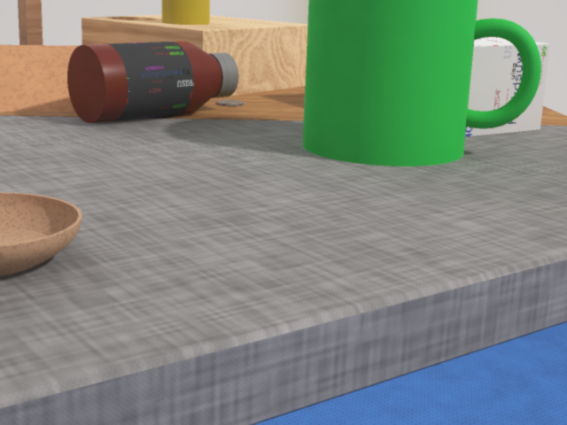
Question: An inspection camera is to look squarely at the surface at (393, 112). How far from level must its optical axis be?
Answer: 0°.

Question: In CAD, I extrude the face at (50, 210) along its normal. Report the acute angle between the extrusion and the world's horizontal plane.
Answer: 26°.

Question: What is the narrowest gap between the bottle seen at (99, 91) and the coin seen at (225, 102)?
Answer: 1.2 cm.

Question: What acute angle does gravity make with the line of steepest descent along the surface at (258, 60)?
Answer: 0°.

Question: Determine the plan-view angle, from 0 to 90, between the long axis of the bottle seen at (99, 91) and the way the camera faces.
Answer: 49°.

